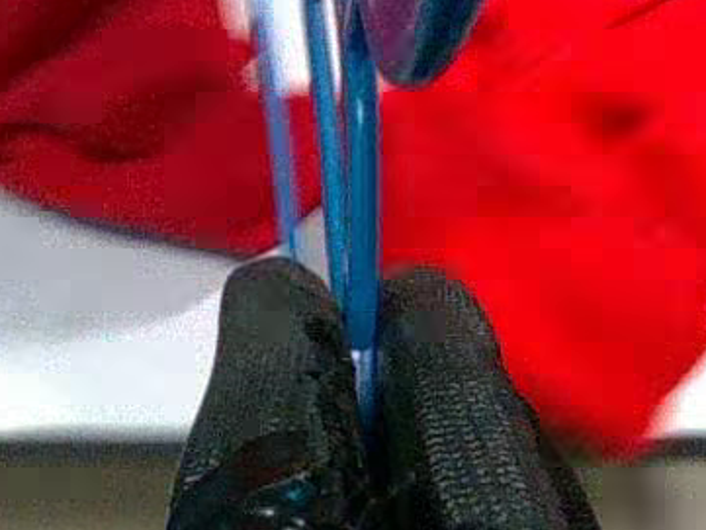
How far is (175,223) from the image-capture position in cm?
27.1

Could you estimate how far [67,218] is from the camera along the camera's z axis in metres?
0.282

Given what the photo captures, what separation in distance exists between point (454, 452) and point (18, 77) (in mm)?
279

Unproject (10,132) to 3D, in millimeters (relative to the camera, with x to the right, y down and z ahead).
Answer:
(-132, -51, 293)

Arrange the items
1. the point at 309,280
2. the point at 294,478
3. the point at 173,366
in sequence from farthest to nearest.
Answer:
1. the point at 173,366
2. the point at 309,280
3. the point at 294,478

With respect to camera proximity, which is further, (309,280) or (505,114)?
(505,114)

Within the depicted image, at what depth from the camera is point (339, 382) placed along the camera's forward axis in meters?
0.070

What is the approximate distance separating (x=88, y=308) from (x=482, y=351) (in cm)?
20.4

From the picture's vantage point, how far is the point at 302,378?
0.220ft

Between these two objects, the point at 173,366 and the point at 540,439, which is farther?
the point at 173,366

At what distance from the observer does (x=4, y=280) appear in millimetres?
262

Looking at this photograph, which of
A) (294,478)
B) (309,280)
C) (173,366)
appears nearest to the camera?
(294,478)

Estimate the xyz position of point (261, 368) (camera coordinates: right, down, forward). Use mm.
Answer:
(-8, 9, 69)

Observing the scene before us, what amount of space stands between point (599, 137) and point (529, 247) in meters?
0.058

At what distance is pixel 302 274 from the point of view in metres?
0.084

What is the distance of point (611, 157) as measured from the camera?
27.8 cm

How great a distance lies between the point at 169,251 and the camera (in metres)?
0.270

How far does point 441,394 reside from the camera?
6.8 cm

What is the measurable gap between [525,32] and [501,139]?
0.062 metres

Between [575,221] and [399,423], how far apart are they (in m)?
0.201

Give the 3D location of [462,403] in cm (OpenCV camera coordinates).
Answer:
(0.9, 1.1, 6.7)

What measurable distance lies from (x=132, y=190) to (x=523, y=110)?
0.142 metres

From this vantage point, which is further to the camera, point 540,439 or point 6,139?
point 6,139
